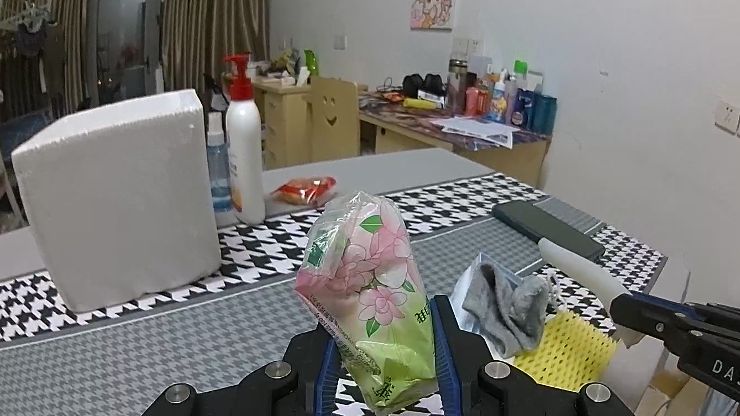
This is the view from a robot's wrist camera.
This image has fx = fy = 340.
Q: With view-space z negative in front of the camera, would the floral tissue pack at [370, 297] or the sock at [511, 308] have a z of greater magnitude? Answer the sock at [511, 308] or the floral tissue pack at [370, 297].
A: the sock
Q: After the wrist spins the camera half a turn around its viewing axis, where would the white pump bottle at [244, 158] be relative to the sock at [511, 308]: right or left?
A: right
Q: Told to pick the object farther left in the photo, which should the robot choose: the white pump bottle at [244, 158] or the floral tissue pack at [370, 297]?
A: the white pump bottle
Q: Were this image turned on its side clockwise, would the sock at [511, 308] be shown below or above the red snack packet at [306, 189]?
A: below
